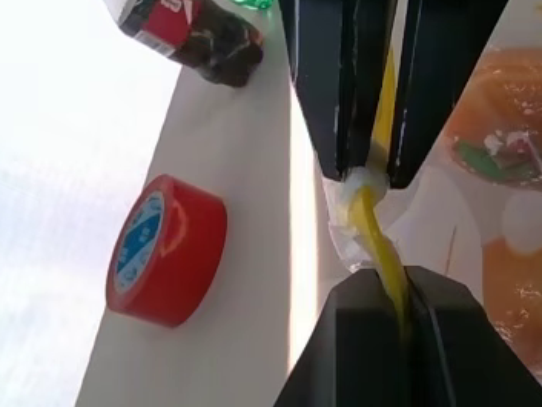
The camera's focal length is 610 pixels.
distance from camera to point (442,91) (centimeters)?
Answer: 7.9 centimeters
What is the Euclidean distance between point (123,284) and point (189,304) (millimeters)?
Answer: 52 millimeters
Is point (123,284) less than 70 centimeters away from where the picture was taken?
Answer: yes
